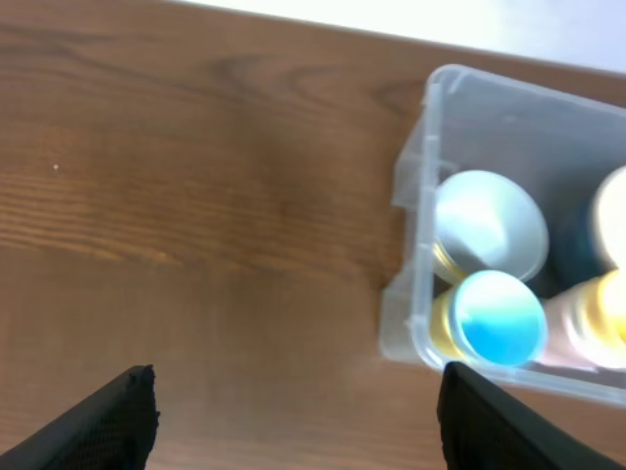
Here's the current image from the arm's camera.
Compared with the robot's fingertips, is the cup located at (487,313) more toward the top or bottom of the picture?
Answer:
top
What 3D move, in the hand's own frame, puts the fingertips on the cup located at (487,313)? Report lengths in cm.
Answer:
right: 16.5 cm, then down: 14.0 cm, then forward: 21.6 cm
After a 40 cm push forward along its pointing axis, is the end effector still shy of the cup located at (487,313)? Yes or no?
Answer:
no
